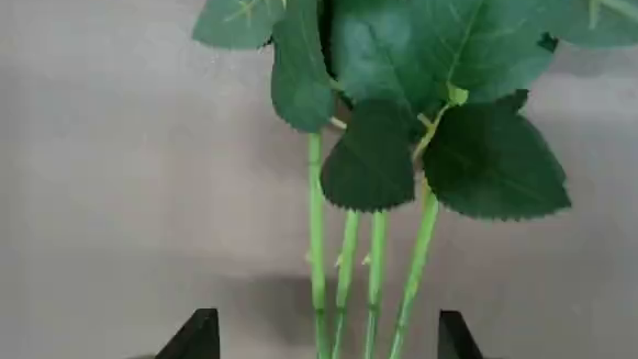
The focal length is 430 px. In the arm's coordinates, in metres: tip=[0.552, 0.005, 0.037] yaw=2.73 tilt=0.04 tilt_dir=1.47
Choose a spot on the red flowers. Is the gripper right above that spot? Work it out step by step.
Red flowers: pixel (373, 277)
Going straight down, the gripper lands at: (335, 282)
Offset right in the image ≈ 0.018 m
Offset up in the image ≈ 0.004 m
Image right, in the arm's axes = (cos(yaw), sin(yaw)) = (cos(2.73), sin(2.73)) = (-0.916, 0.400)
Image up, in the arm's axes = (-sin(yaw), cos(yaw)) = (-0.400, -0.916)
Move = offset right × image right + offset up × image up = 0.018 × (-0.916, 0.400) + 0.004 × (-0.400, -0.916) = (-0.018, 0.004) m
Target = tip + move = (0.552, 0.005) + (-0.018, 0.004) = (0.534, 0.009) m
Length of the move = √((-0.018)² + 0.004²) = 0.018 m
Lined up (within 0.02 m)? 0.018 < 0.02, so yes
